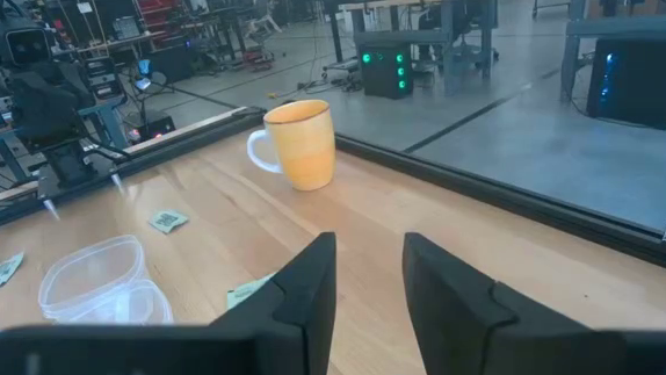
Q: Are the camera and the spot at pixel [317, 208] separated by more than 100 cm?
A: No
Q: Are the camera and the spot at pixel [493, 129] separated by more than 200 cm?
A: Yes
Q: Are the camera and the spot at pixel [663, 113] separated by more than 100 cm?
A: Yes
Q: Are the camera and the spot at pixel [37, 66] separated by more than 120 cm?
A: No
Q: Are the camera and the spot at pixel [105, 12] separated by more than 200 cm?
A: Yes
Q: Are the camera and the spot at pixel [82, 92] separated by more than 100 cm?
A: No
